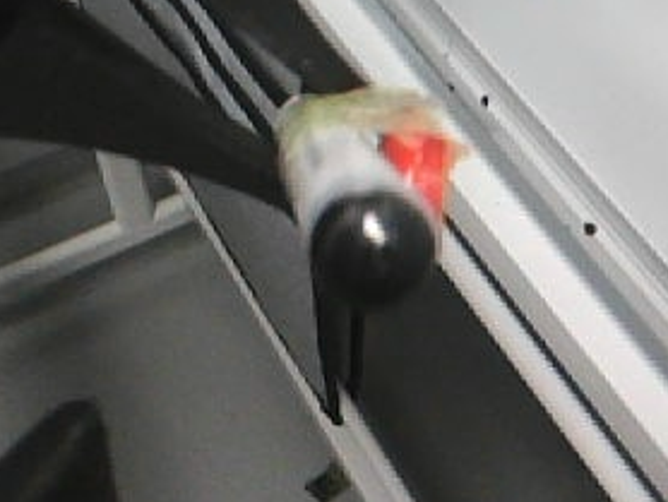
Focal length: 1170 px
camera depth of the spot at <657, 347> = 30.0 cm
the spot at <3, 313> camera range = 128.6 cm
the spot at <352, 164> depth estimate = 16.2 cm
